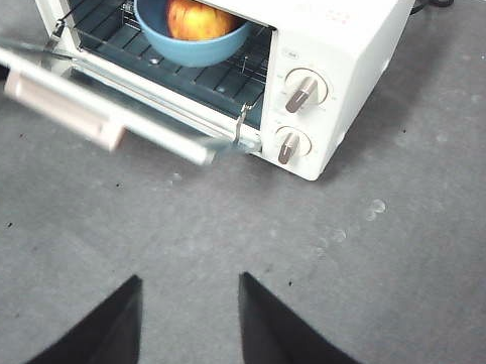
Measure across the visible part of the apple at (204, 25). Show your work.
True size ≈ 6.1 cm
Endpoints: (166, 13), (227, 33)
Size in the image = √((227 - 166)² + (33 - 13)²) = 64 px
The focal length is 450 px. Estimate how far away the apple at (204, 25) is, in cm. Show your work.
Depth = focal length · true size / size in the image = 450 · 6.1 / 64 = 42.9 cm
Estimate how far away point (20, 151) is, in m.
0.55
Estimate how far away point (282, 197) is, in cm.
49.8
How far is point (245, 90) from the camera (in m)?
0.53
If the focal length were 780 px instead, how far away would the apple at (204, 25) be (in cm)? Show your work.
Depth = focal length · true size / size in the image = 780 · 6.1 / 64 = 74.3 cm
